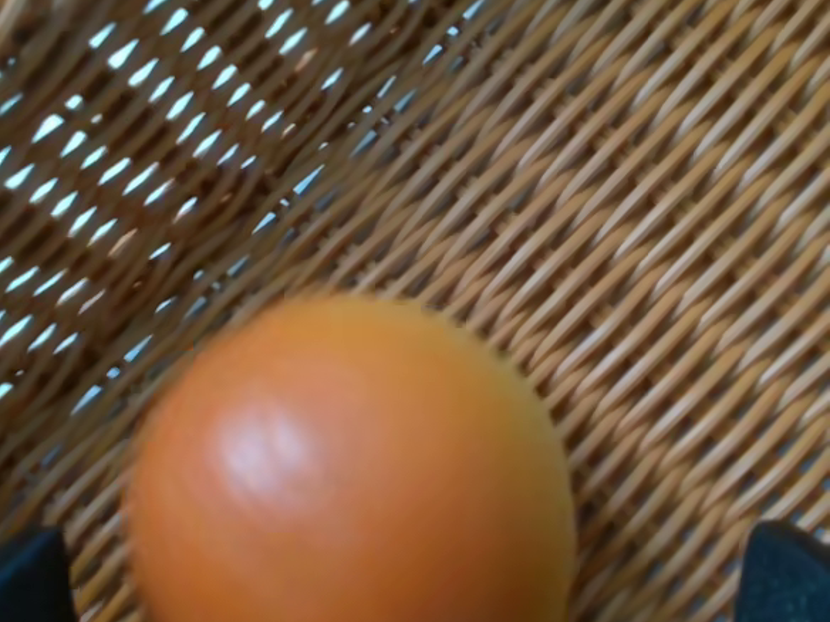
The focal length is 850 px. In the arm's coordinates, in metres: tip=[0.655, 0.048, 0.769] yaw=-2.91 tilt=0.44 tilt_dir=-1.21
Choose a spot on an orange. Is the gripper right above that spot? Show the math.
Orange: at (346, 484)
Where the gripper would land: (405, 553)
Gap right in the picture ~ -0.008 m
Gap up in the picture ~ 0.010 m
Picture right, in the arm's axes = (cos(yaw), sin(yaw)) = (cos(-2.91), sin(-2.91)) = (-0.973, -0.230)
Picture up, in the arm's axes = (-sin(yaw), cos(yaw)) = (0.230, -0.973)
Move = gap right * picture right + gap up * picture up = -0.008 * (-0.973, -0.230) + 0.010 * (0.230, -0.973) = (0.010, -0.008) m
Target = tip + move = (0.655, 0.048) + (0.010, -0.008) = (0.665, 0.040) m
Length of the move = sqrt(0.010**2 + (-0.008)**2) = 0.013 m
Lined up (within 0.02 m)? 0.013 < 0.02, so yes
